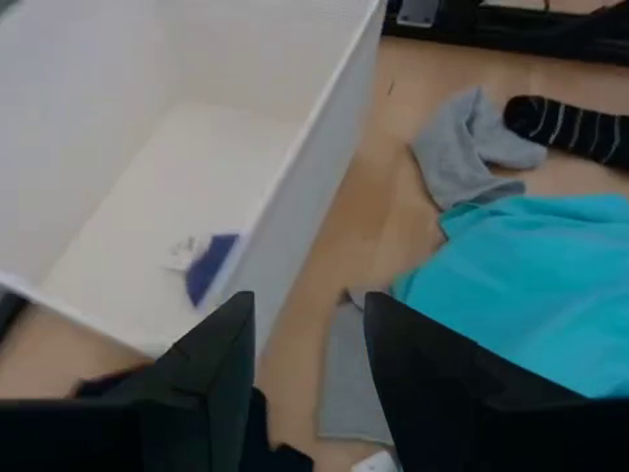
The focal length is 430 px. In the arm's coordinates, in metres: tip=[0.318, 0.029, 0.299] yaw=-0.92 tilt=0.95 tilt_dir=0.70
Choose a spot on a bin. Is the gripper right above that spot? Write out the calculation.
Bin: pixel (309, 146)
Where the gripper would land: (309, 461)
Offset right in the picture ~ 0.007 m
Offset up in the picture ~ 0.157 m
Picture right, in the arm's axes = (cos(yaw), sin(yaw)) = (cos(-0.92), sin(-0.92)) = (0.606, -0.796)
Picture up, in the arm's axes = (-sin(yaw), cos(yaw)) = (0.796, 0.606)
Move = offset right * picture right + offset up * picture up = 0.007 * (0.606, -0.796) + 0.157 * (0.796, 0.606) = (0.129, 0.090) m
Goal = tip + move = (0.318, 0.029) + (0.129, 0.090) = (0.447, 0.119) m
Distance to move = sqrt(0.129**2 + 0.090**2) = 0.157 m
Lined up (within 0.02 m)? 0.157 >= 0.02, so no
